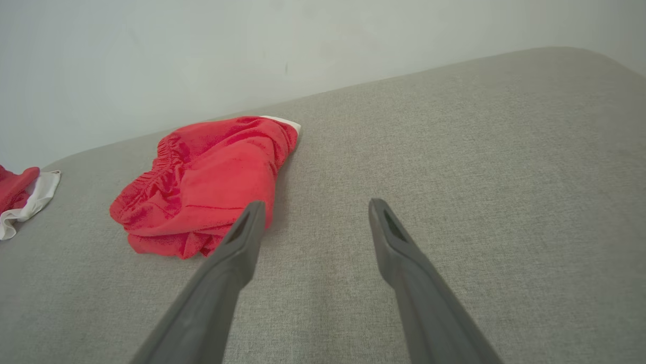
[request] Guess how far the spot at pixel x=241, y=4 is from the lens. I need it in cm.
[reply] 47.3 cm
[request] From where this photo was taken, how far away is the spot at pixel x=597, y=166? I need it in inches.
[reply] 7.5 in
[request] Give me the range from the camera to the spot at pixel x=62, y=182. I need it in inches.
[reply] 16.4 in
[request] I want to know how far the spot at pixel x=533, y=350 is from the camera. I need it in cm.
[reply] 12.7 cm
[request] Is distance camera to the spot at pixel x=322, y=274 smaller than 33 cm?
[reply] yes
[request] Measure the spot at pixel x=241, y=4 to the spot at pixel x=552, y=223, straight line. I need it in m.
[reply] 0.549 m
